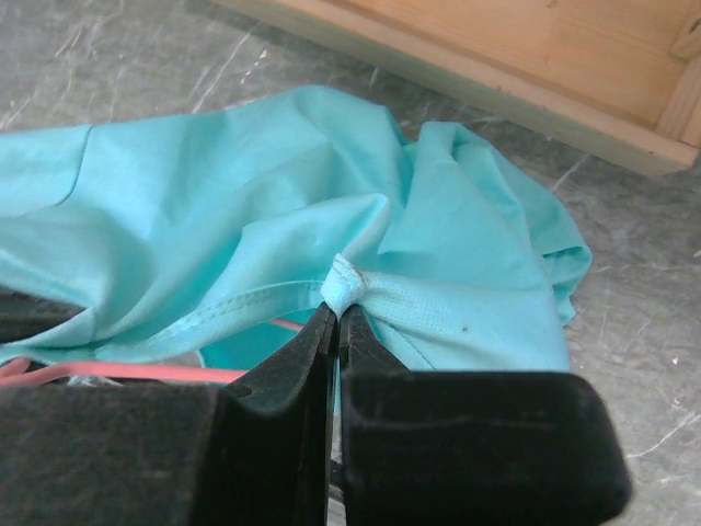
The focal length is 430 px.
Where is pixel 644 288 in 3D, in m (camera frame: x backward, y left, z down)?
(-0.370, -0.248, 0.025)

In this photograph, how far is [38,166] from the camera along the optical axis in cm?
27.6

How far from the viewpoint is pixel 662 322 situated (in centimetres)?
37.1

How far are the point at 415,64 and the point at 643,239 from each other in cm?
24.5

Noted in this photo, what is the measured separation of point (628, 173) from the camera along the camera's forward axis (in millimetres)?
366

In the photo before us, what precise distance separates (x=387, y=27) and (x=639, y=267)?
0.291 meters

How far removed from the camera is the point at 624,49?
354 mm

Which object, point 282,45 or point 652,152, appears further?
point 282,45

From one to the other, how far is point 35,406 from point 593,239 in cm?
40.8

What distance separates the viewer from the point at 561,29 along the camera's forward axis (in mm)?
358

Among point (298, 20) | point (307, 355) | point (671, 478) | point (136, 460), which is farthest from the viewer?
point (671, 478)

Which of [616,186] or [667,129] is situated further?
[616,186]

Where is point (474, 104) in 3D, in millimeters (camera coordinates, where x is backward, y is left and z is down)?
(-370, -100, -134)

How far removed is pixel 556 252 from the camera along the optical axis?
34.9cm

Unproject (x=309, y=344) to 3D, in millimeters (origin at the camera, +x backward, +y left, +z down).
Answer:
(-108, 12, 21)

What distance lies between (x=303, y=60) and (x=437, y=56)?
0.127m

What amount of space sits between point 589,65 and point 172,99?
36.9 centimetres

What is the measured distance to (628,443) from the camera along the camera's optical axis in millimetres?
381

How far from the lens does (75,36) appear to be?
1.318 ft

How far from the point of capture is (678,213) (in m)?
0.364

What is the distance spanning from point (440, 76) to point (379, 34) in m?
0.057

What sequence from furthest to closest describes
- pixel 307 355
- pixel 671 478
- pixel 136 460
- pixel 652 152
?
pixel 671 478, pixel 652 152, pixel 307 355, pixel 136 460

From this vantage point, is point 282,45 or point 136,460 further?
point 282,45
